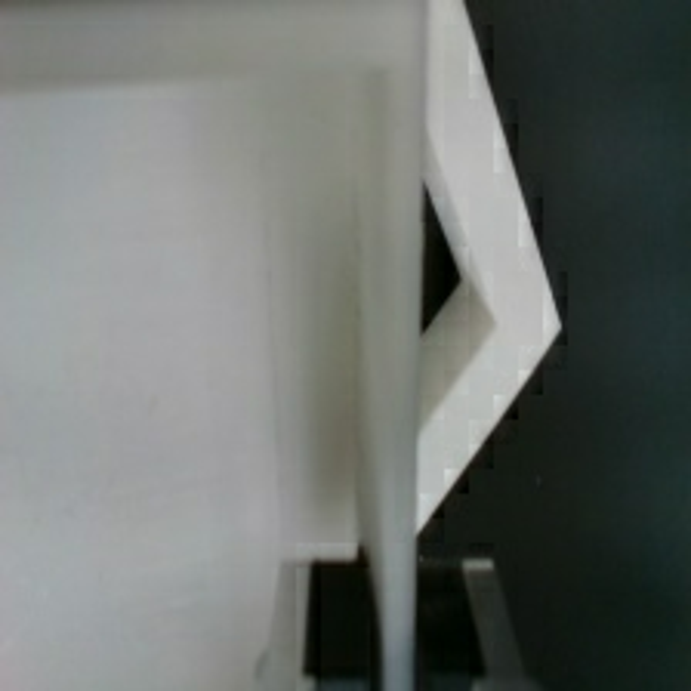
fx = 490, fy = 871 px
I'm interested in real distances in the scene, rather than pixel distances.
The direct distance between pixel (612, 359) and pixel (467, 60) works out to 12.7 cm.
Measured point to point, pixel (627, 44) and pixel (541, 390) are 8.7 cm apart.
The distance from pixel (581, 285) to pixel (436, 235) is 7.1 cm.
Along the optical axis, pixel (436, 235) is offset behind pixel (467, 60) by 4.2 cm.
The range from the camera to pixel (569, 599) is 25.5 cm.
Compared with pixel (627, 44), pixel (612, 359) is farther from the lens by 3.3 cm.
